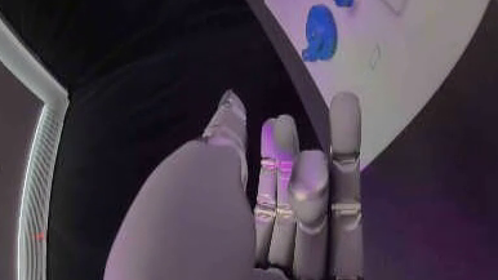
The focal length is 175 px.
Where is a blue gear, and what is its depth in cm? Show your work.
Location: (318, 31)
Edge pixels: (318, 60), (325, 6)
Size in the image = sqrt((325 - 318)**2 + (60 - 6)**2) = 54 px
Actual size ~ 5.8 cm
Depth = focal length * actual size / size in the image = 175 * 5.8 / 54 = 18.8 cm
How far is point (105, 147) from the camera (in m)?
0.829
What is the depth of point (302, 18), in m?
0.217
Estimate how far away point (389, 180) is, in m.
0.146
